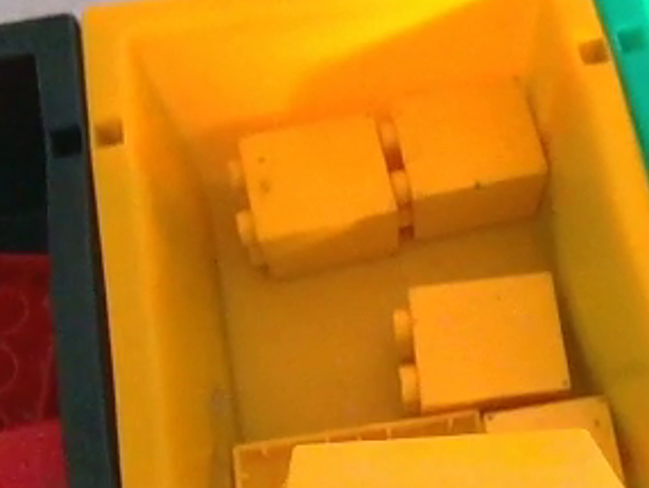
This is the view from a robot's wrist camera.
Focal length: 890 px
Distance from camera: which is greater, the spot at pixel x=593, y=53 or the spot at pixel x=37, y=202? the spot at pixel x=37, y=202
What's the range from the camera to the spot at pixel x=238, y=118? 25.1 cm
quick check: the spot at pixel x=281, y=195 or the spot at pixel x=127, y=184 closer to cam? the spot at pixel x=127, y=184
